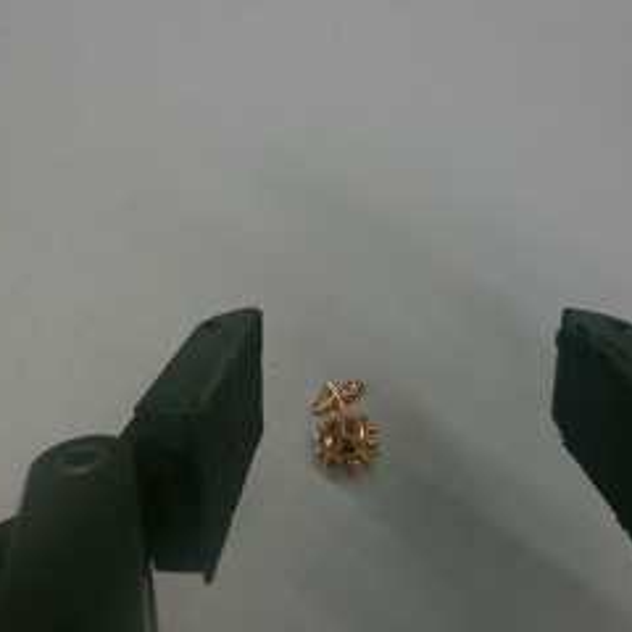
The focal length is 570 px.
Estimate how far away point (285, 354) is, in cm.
14.2
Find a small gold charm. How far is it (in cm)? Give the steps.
Pixel: (343, 441)
Edges: (342, 386), (348, 472)
Size in the image = sqrt((348 - 342)^2 + (472 - 386)^2) = 86 px
True size ≈ 2.0 cm
Distance from the camera = focal length * true size / size in the image = 570 * 2.0 / 86 = 13.3 cm
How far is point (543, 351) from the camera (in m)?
0.143
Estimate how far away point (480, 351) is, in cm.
14.3
